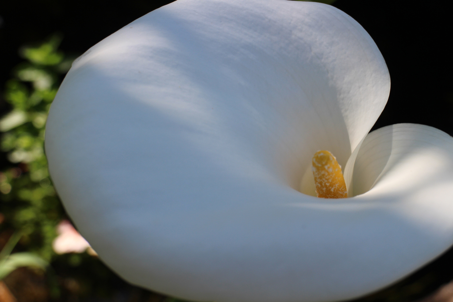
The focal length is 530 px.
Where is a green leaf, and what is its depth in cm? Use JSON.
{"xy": [44, 52], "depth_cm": 41.9}
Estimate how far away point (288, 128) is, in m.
0.240
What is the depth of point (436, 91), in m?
0.335
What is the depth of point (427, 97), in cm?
33.8
